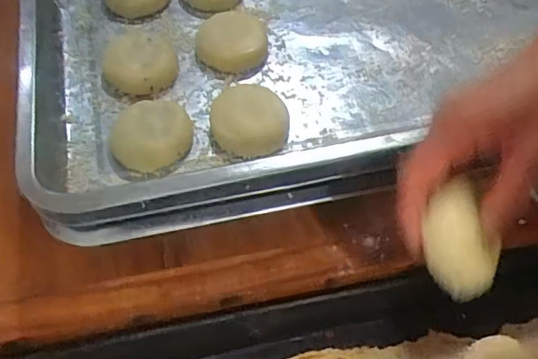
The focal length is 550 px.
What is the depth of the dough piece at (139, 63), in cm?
45.4
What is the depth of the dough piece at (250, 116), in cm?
41.6
